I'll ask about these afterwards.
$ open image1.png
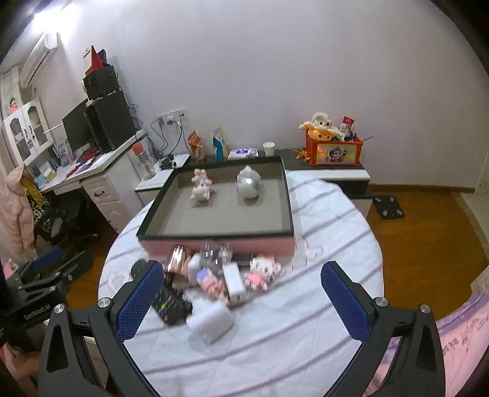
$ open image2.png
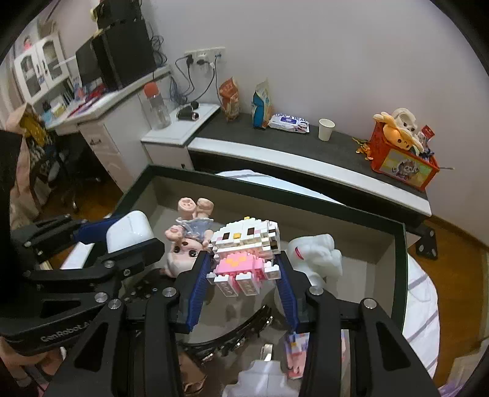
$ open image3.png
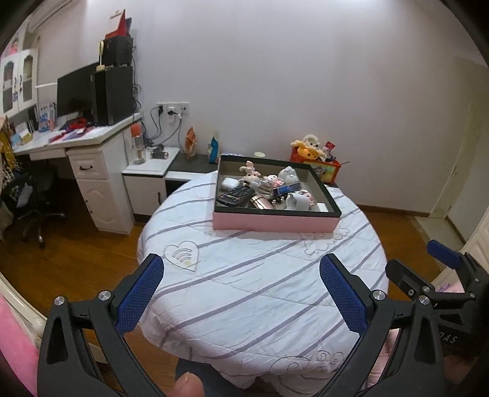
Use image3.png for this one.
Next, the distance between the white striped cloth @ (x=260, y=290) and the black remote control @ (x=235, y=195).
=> 0.197 metres
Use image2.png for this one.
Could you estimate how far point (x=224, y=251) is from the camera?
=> 0.105 metres
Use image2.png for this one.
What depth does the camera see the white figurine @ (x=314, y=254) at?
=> 0.131 metres
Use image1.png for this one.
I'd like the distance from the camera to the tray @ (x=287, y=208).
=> 0.320 metres
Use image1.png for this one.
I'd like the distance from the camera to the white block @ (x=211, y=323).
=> 0.200 metres
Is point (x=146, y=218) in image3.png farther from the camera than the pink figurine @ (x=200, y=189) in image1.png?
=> yep
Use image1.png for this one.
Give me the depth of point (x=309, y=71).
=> 0.850 metres
